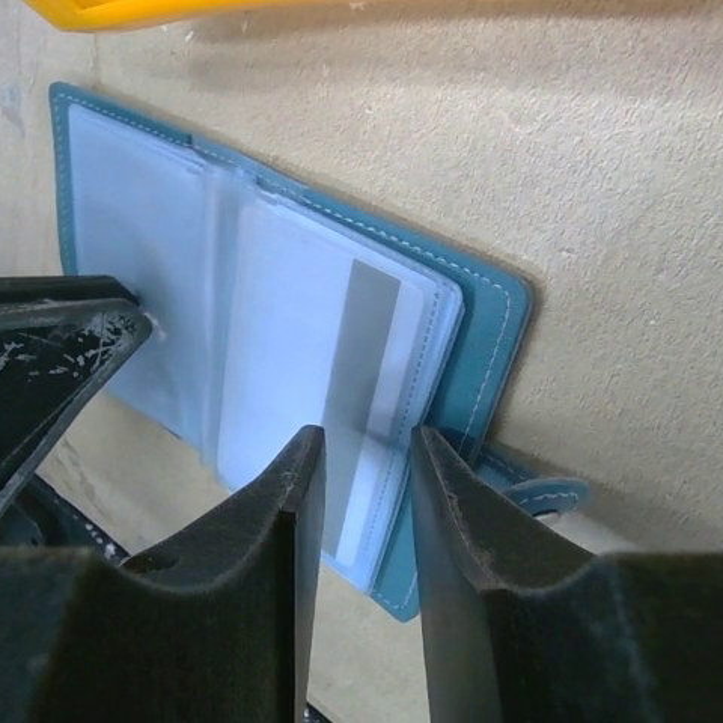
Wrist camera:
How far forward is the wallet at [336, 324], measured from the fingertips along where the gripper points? Roughly 1.1 in ahead of the tips.
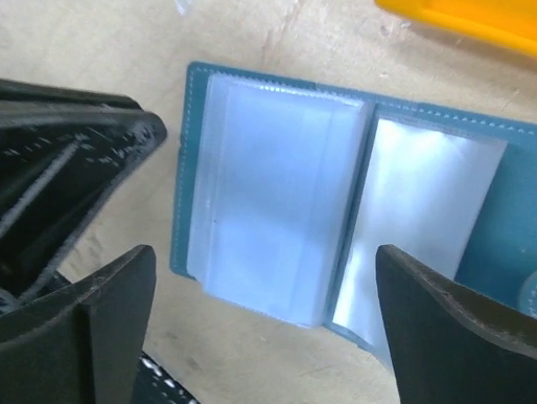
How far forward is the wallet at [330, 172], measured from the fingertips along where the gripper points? Roughly 1.6 in ahead of the tips.
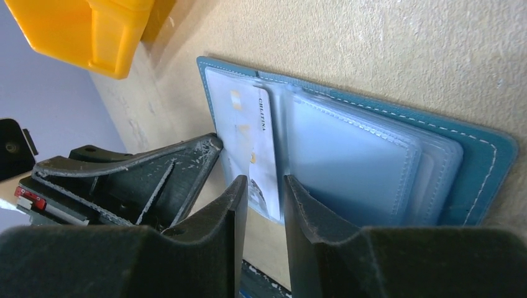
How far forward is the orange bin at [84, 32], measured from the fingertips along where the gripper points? Roughly 5.4 in ahead of the tips.
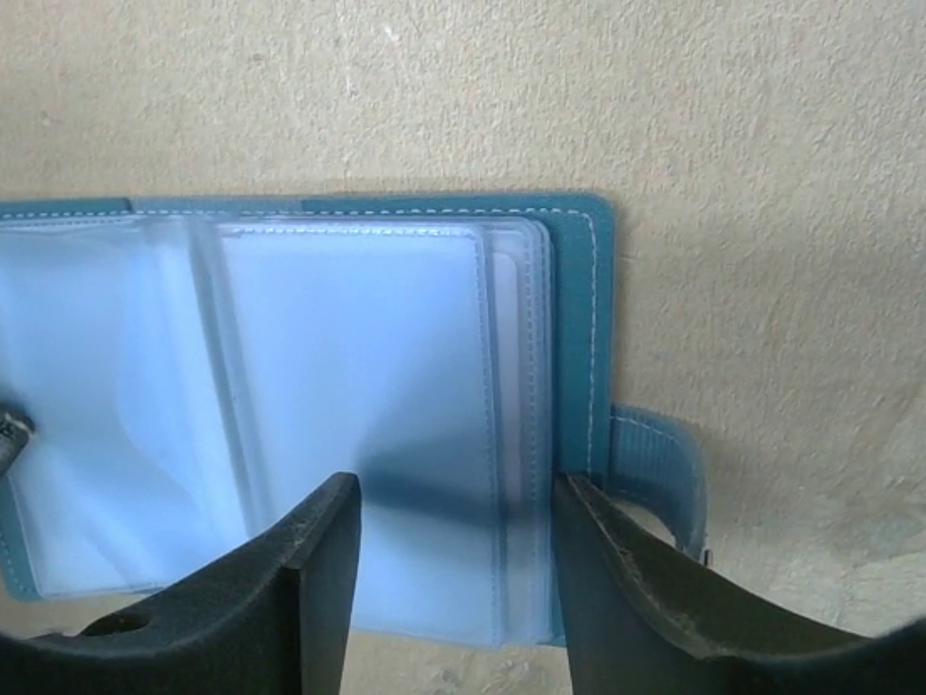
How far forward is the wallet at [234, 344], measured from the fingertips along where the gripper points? Roughly 1.1 in ahead of the tips.
